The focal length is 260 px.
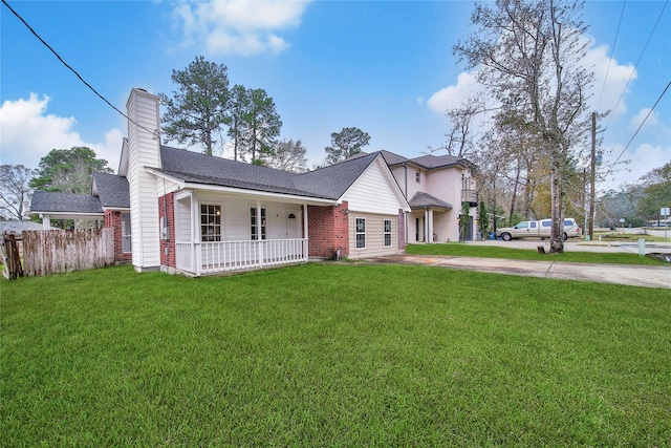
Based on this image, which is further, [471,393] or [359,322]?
[359,322]

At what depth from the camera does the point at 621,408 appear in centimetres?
211

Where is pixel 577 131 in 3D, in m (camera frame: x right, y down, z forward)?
(11.13, -4.25, 12.08)

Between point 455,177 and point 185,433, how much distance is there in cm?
2286

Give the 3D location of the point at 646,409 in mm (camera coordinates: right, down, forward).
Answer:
(2486, 1484, 2098)

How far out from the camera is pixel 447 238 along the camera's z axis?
2144 centimetres

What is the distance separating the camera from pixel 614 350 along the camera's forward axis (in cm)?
304

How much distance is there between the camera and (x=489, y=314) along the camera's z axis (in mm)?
4277

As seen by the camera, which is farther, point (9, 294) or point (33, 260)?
point (33, 260)

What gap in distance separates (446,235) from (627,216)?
71.6m

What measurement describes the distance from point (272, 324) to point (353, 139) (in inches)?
1277

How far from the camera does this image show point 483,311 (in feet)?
14.5

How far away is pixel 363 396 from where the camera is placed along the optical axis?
228cm

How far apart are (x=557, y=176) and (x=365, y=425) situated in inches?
568

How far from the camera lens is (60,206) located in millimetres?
11414

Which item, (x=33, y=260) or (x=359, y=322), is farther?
(x=33, y=260)

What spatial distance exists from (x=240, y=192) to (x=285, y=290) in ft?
11.4

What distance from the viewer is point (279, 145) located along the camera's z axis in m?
28.8

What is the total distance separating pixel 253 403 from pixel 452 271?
284 inches

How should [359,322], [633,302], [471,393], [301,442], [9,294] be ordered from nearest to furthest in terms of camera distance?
1. [301,442]
2. [471,393]
3. [359,322]
4. [633,302]
5. [9,294]

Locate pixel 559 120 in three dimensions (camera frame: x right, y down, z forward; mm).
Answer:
(10348, -4798, 12125)

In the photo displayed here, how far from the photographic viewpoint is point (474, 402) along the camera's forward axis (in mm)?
2178

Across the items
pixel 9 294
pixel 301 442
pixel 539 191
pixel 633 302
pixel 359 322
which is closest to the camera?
pixel 301 442
